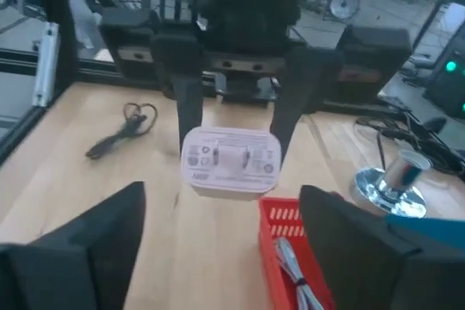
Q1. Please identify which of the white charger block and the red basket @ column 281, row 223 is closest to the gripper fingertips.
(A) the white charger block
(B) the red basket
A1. A

